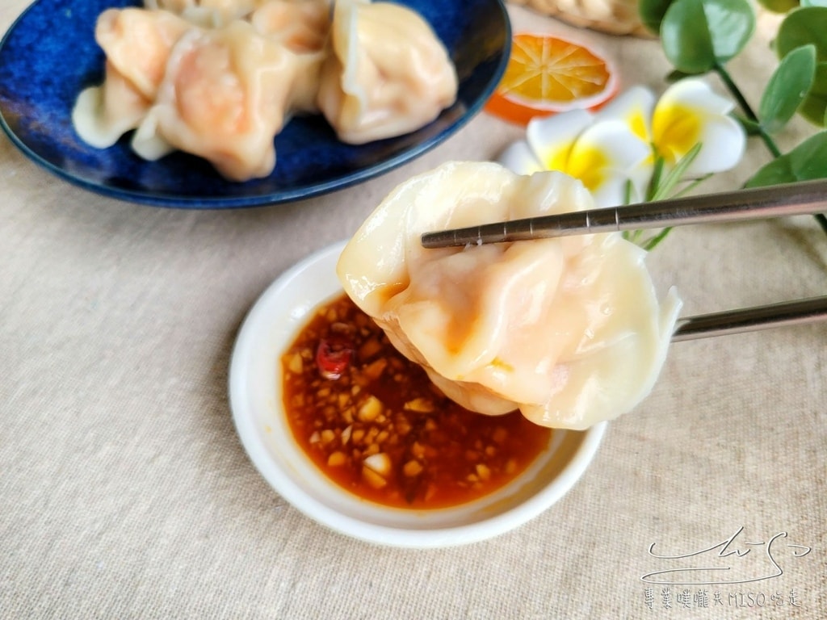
Can you estimate how wide the translucent dumpling wrapper near column 510, row 299 actually is?
Options: 3.6 centimetres | 7.2 centimetres
Answer: 7.2 centimetres
Estimate the white ceramic bowl's real width, not how big it looks in the image.
Options: 7.7 centimetres | 14.1 centimetres
Answer: 7.7 centimetres
Farther one, the translucent dumpling wrapper near column 510, row 299 or the citrus slice near column 552, row 78?
Options: the citrus slice | the translucent dumpling wrapper
Answer: the citrus slice
